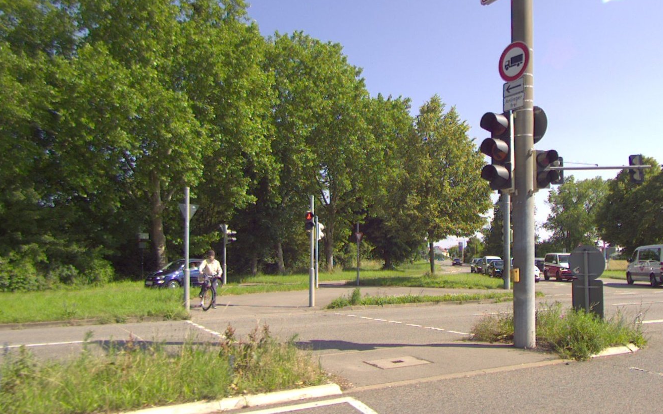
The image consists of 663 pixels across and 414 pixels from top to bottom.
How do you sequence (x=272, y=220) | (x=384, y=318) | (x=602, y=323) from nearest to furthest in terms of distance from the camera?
(x=602, y=323), (x=384, y=318), (x=272, y=220)

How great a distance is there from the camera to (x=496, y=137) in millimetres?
7435

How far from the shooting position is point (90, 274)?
2479 cm

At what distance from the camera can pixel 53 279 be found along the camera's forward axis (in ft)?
77.3

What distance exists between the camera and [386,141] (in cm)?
3626

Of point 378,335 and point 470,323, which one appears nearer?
point 378,335

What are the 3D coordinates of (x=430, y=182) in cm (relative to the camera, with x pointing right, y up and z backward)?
(555, 129, -2763)

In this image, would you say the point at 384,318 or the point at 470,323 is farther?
the point at 384,318

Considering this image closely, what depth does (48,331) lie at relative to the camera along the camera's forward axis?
32.7 ft

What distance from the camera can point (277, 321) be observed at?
11209mm

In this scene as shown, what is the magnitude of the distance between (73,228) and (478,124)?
23.6 m

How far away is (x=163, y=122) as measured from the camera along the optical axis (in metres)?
23.0

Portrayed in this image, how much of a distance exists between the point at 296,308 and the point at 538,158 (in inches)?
358

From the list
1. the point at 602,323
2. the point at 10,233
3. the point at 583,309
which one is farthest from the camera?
the point at 10,233

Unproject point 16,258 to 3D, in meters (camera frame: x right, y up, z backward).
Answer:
(-13.24, -2.11, -21.57)

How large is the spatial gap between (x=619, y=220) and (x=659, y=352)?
65.3 meters

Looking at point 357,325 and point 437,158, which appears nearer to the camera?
point 357,325

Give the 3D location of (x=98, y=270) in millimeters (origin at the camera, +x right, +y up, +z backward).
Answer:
(-11418, -3048, -24974)

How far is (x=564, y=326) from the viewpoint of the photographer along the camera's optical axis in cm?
716

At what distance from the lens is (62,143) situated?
864 inches

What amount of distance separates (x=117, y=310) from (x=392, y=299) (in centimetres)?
823

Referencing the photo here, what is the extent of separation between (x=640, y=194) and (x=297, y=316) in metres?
60.6

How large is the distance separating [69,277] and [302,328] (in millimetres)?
18506
